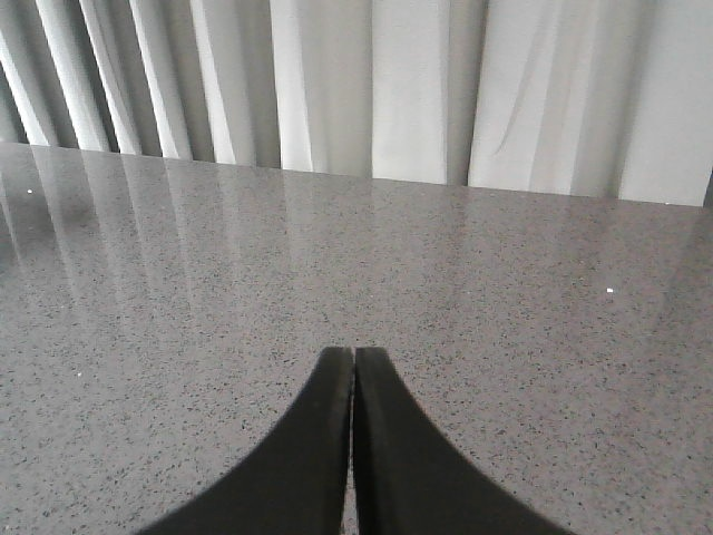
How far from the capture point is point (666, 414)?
39.3 centimetres

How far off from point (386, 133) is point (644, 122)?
309 mm

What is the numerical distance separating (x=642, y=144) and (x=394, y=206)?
0.300 metres

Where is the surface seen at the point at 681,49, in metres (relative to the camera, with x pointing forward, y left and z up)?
(0.590, -0.350, 0.219)

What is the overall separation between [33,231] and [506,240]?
550 millimetres

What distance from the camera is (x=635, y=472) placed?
0.353m

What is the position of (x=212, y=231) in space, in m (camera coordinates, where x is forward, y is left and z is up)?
(0.644, 0.165, 0.027)

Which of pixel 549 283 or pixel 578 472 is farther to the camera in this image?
pixel 549 283

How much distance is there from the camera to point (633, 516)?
1.072 feet

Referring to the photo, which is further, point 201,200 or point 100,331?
point 201,200

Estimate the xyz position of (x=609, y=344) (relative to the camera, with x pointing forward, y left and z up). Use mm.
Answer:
(458, -213, -75)

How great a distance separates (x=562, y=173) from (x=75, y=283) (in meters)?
0.579

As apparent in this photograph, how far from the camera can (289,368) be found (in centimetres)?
44.2

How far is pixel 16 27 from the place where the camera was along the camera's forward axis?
0.793 metres

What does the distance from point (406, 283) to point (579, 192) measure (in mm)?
312

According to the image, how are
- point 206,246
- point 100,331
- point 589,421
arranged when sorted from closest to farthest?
point 589,421
point 100,331
point 206,246

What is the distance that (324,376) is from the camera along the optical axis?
98mm

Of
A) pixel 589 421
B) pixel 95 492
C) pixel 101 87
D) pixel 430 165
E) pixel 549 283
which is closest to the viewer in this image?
pixel 95 492

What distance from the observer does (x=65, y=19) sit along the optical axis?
2.494 ft

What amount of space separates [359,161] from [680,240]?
1.339 ft

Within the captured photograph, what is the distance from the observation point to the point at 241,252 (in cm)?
60.0

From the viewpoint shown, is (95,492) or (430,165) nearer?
(95,492)

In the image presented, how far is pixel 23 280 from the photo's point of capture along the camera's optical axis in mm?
563
